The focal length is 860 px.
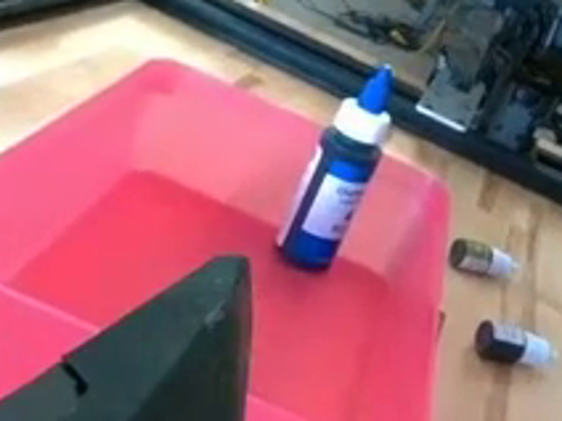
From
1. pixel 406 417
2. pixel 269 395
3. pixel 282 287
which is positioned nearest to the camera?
pixel 406 417

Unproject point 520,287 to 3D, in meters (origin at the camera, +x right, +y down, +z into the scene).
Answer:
(0.150, 0.048, 0.528)

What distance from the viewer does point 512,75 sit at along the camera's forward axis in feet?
2.30

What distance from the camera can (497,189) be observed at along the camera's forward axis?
64.6 cm

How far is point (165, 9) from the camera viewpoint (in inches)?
27.83

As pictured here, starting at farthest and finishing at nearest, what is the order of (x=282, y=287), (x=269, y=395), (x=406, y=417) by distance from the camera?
(x=282, y=287), (x=269, y=395), (x=406, y=417)

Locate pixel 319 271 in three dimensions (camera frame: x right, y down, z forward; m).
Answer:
(0.021, 0.031, 0.454)

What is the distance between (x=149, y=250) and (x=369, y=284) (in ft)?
0.39

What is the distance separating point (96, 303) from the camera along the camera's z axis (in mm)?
367

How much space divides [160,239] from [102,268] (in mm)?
42

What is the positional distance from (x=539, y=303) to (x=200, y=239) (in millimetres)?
216

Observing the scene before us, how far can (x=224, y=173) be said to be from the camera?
0.47m

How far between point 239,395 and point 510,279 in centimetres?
45.6

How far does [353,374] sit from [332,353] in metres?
0.01

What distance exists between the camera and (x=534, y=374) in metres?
0.45

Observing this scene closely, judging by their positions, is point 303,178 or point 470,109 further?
point 470,109

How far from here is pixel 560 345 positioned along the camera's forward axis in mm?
486

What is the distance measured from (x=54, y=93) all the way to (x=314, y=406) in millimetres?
261

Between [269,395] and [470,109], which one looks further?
[470,109]

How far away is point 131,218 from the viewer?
0.43 m

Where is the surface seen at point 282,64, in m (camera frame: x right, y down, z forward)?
(0.003, -0.123, 0.719)

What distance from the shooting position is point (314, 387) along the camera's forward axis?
0.37m

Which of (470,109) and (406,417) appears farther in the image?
(470,109)
